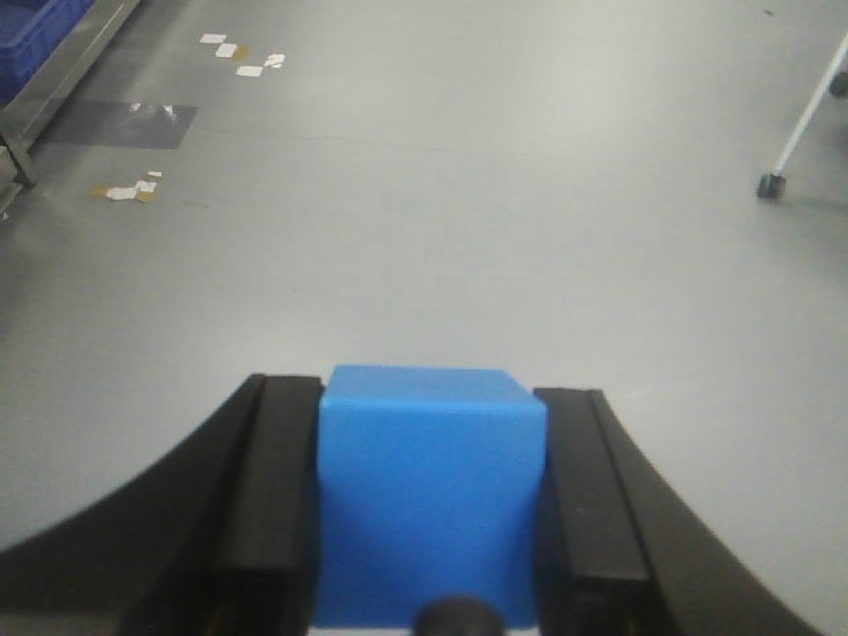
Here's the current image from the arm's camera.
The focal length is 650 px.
[request] Give your best guess for how wide the blue block is.
[reply] approximately 3.1 centimeters
